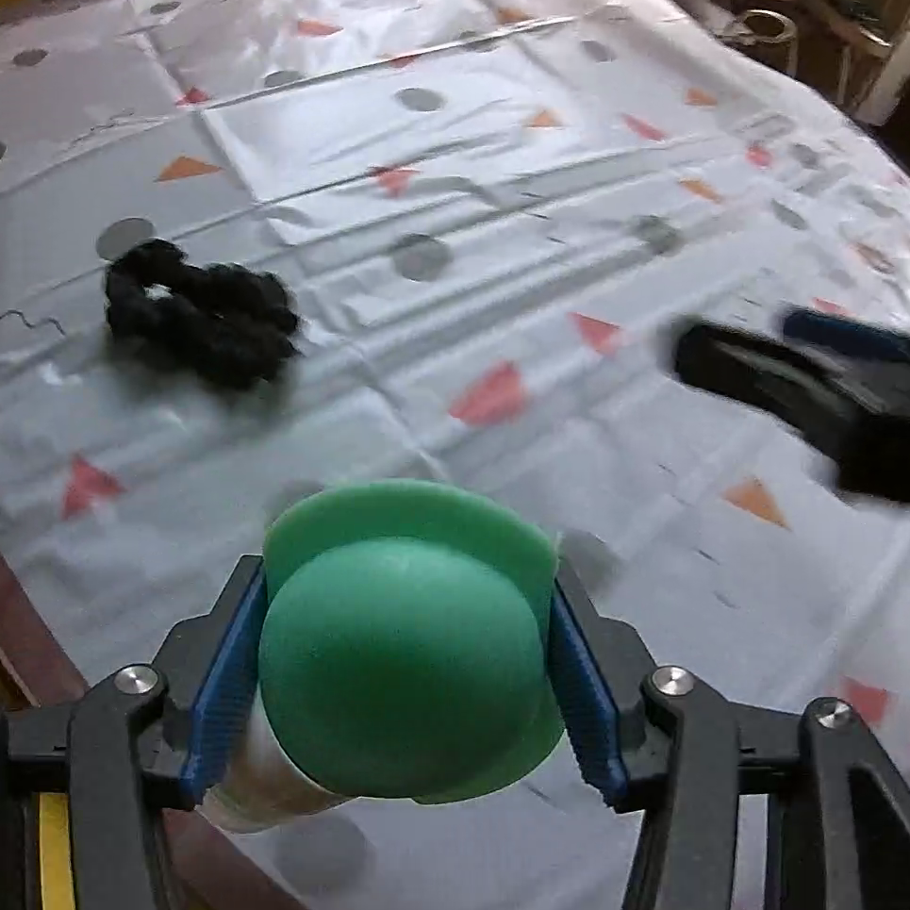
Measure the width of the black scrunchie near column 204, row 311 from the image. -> 1.8 inches.
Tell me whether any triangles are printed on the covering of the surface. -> Yes, there are triangles printed on it.
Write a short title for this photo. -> Gripper at Work Over a Patterned Cloth
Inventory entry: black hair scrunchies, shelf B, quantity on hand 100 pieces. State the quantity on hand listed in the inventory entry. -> 100 pieces
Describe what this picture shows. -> A gripper with blue pads holds a rounded green object above a pale cloth with dots and triangles, with a fluffy black ring lying on the cloth and part of another dark gripper at the right.
